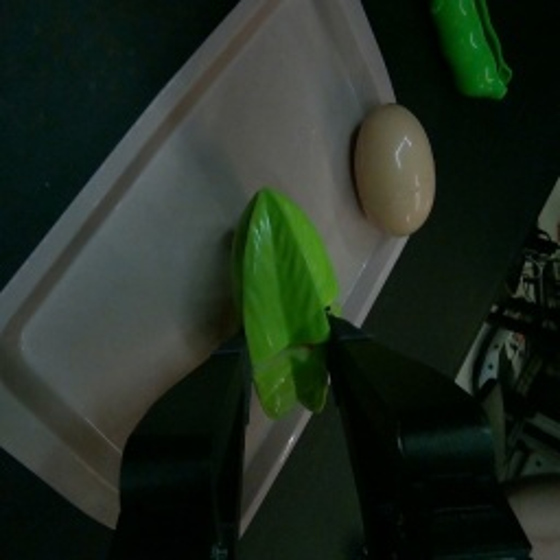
1. How far is the spot at 62,77 away from the spot at 42,171 in metres? Digits only.
0.026
2. What is the distance between the spot at 180,235 and the spot at 62,235, measured point to point in metres? Digits only.
0.044
3. Can you estimate how far the spot at 254,18 is from the spot at 53,410 in metres? Digits only.
0.148
